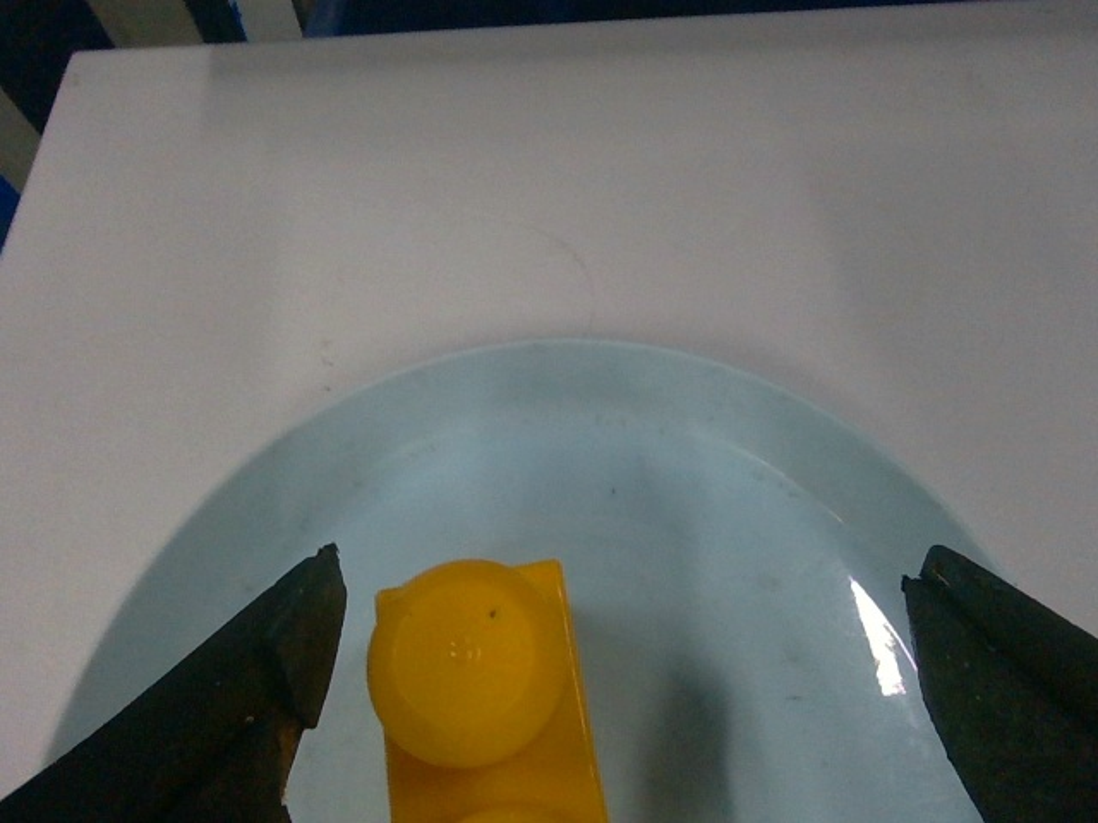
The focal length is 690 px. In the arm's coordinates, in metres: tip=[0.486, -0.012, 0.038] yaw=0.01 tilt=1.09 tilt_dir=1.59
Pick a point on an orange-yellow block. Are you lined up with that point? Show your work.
Orange-yellow block: pixel (474, 678)
Going straight down, the gripper lands at: (613, 663)
Gap right in the picture: about -0.020 m
Gap up in the picture: about -0.015 m
Picture right, in the arm's axes = (cos(yaw), sin(yaw)) = (cos(0.01), sin(0.01)) = (1.000, 0.010)
Picture up, in the arm's axes = (-sin(yaw), cos(yaw)) = (-0.010, 1.000)
Move = gap right * picture right + gap up * picture up = -0.020 * (1.000, 0.010) + (-0.015) * (-0.010, 1.000) = (-0.020, -0.015) m
Target = tip + move = (0.486, -0.012) + (-0.020, -0.015) = (0.466, -0.027) m
Length of the move = sqrt((-0.020)^2 + (-0.015)^2) = 0.025 m
Lined up (within 0.02 m)? 0.025 >= 0.02, so no
